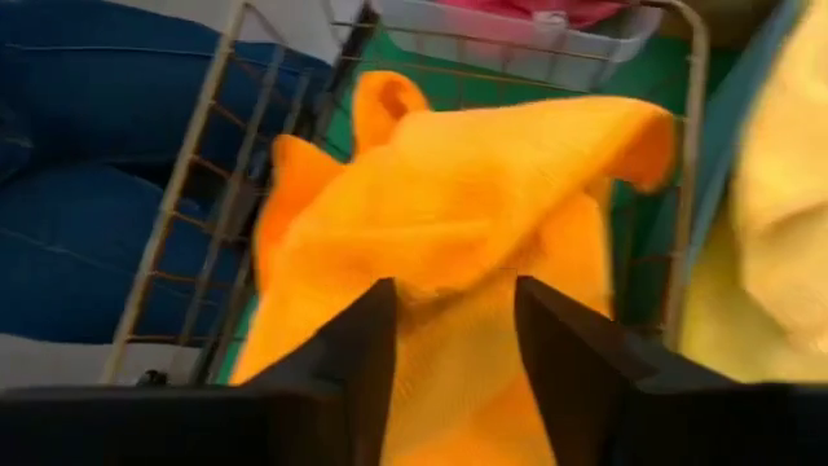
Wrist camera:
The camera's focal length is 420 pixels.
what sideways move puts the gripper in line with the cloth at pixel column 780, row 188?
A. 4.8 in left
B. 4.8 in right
B.
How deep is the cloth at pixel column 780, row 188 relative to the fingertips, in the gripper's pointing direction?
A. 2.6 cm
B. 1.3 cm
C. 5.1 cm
C.
